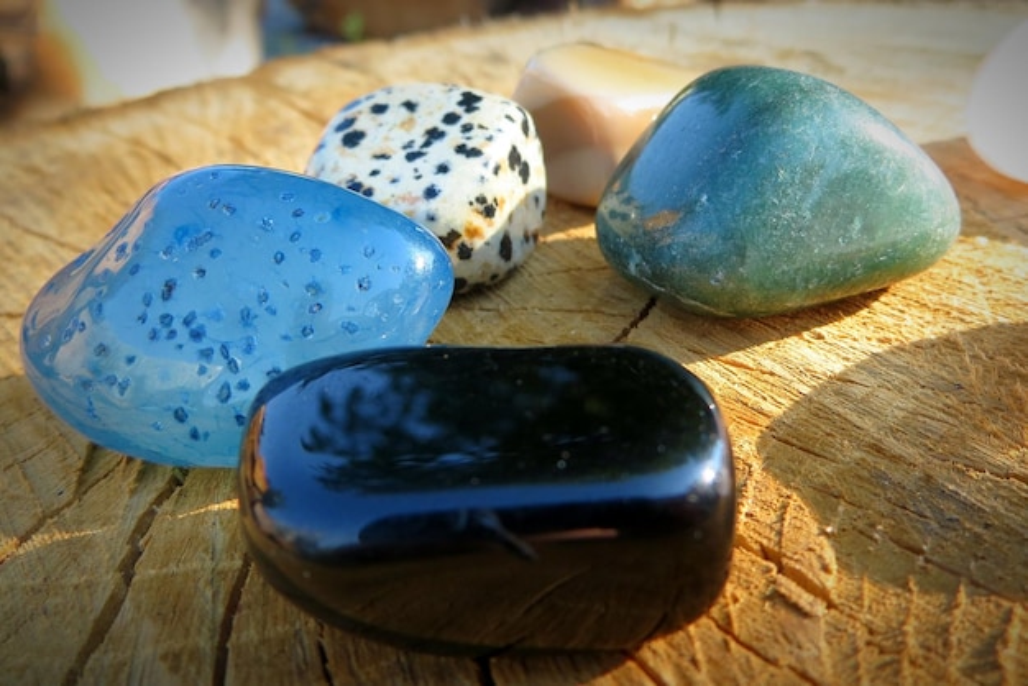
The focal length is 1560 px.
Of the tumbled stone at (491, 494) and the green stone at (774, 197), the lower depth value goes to the tumbled stone.
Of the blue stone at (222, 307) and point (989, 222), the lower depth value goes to the blue stone at (222, 307).
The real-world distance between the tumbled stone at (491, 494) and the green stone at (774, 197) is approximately 3.7 centimeters.
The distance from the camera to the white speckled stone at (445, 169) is 11.8 centimeters.
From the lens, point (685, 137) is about 11.3 centimeters away.
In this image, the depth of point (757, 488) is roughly 9.9 centimeters.
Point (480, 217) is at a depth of 11.7 centimeters.
